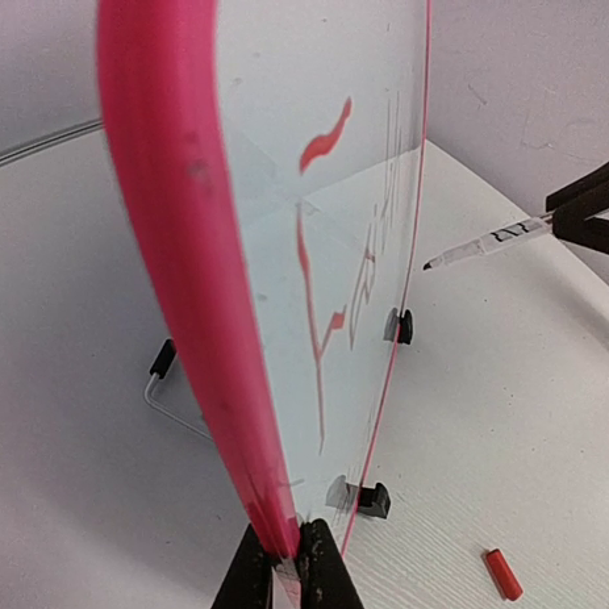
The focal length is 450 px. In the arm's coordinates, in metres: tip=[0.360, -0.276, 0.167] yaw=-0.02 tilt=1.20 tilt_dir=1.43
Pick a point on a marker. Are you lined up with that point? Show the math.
Marker: pixel (508, 236)
Spot straight below the gripper: (203, 593)
Offset right in the picture ≈ 0.106 m
Offset up in the picture ≈ 0.136 m
Picture right, in the arm's axes = (cos(yaw), sin(yaw)) = (cos(-0.02), sin(-0.02)) = (1.000, -0.020)
Picture up, in the arm's axes = (-sin(yaw), cos(yaw)) = (0.020, 1.000)
Move = offset right × picture right + offset up × picture up = 0.106 × (1.000, -0.020) + 0.136 × (0.020, 1.000) = (0.109, 0.134) m
Target = tip + move = (0.360, -0.276) + (0.109, 0.134) = (0.469, -0.142) m
Length of the move = √(0.109² + 0.134²) = 0.173 m
Lined up (within 0.02 m)? 0.173 ≥ 0.02, so no
